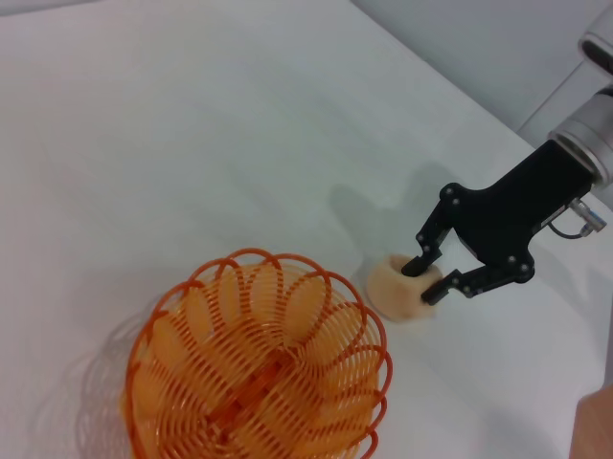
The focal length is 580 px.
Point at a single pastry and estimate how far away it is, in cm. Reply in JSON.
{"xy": [402, 288], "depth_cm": 42.9}
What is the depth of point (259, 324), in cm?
36.7
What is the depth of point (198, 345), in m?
0.33
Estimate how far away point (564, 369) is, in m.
0.53
